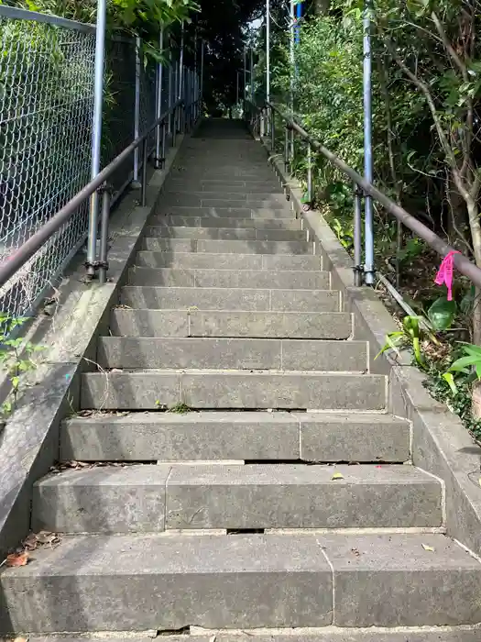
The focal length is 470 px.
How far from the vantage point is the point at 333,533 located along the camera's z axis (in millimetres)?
1914

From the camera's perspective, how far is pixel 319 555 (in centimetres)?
173

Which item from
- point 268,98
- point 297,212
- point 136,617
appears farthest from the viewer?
point 268,98

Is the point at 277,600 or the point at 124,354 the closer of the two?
the point at 277,600

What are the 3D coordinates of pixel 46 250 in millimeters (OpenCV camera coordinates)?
(-1181, -426, 2854)

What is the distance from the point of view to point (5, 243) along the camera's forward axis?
2465 millimetres

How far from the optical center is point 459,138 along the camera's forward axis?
8.61ft

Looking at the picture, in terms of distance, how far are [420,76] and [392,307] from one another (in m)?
1.54

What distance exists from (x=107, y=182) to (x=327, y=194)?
2343mm

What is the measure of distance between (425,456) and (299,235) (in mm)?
2819

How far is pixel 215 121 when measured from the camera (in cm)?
1397

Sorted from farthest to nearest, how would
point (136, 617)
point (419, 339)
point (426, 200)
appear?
point (426, 200), point (419, 339), point (136, 617)

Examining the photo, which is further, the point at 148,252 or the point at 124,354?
the point at 148,252

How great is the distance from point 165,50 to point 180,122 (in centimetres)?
484

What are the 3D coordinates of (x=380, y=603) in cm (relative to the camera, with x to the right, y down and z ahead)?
(49, 98, 163)

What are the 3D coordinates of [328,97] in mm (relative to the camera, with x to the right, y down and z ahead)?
(845, -2142, 4508)

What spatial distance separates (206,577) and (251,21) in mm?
17418

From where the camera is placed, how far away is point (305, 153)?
5301mm

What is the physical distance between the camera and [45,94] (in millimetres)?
2838

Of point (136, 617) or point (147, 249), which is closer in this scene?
point (136, 617)

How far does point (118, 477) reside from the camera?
198 centimetres

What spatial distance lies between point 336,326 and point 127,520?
181cm

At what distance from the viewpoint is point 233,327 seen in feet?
10.1
